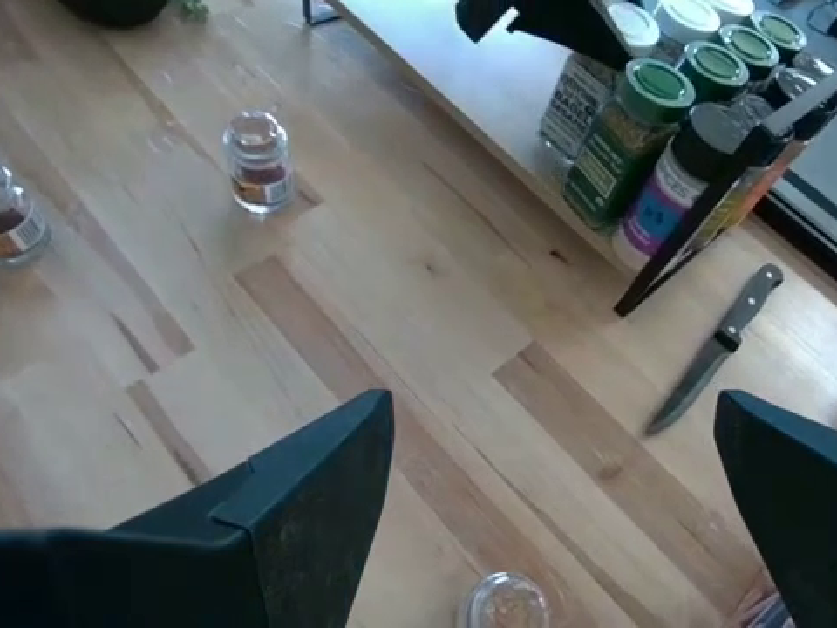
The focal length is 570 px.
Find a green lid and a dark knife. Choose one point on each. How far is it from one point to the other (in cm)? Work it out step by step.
Green lid: pixel (654, 89), depth ≈ 32.7 cm
Dark knife: pixel (724, 342), depth ≈ 42.9 cm
Difference in the image plane ≈ 17.2 cm
Depth difference = 42.9 - 32.7 = 10.2 cm
Distance = √(difference in the image plane² + depth difference²) = √(17.2² + 10.2²) = 20.0 cm
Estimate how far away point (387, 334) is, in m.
0.37
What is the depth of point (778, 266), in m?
0.48
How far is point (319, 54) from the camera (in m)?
0.50
